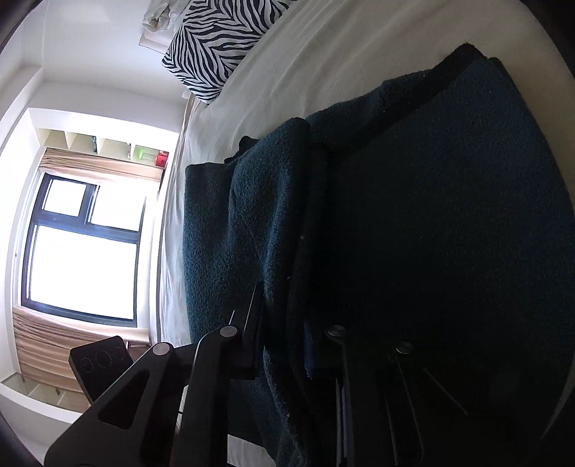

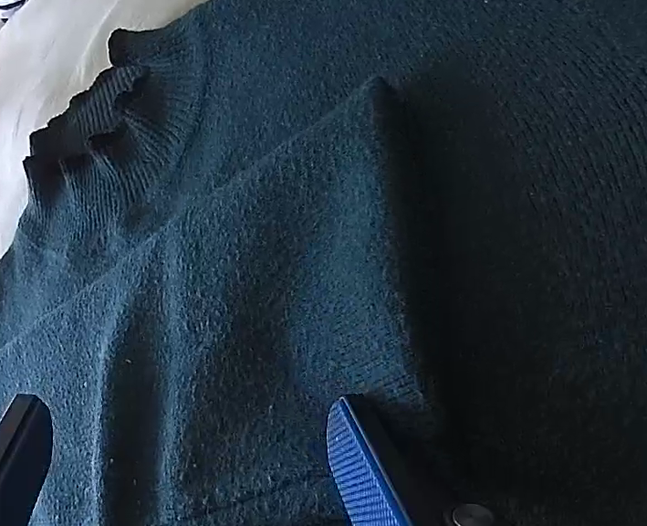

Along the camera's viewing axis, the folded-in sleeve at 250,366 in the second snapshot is 15.3 centimeters out.
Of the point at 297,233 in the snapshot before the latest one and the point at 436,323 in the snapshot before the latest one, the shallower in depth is the point at 436,323 in the snapshot before the latest one.
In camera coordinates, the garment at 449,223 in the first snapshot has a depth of 7.6 centimeters.
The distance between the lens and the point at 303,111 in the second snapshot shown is 16.3 centimeters.
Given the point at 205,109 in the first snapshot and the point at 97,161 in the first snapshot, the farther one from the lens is the point at 97,161 in the first snapshot.
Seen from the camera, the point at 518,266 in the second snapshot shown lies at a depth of 10.9 centimeters.
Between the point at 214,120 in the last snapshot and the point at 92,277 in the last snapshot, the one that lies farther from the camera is the point at 92,277 in the last snapshot.
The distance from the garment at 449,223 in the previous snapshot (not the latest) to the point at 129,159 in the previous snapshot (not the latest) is 282.6 centimeters.
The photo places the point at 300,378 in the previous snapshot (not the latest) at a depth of 9.0 centimeters.
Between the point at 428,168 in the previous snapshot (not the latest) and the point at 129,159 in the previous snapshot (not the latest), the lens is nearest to the point at 428,168 in the previous snapshot (not the latest).
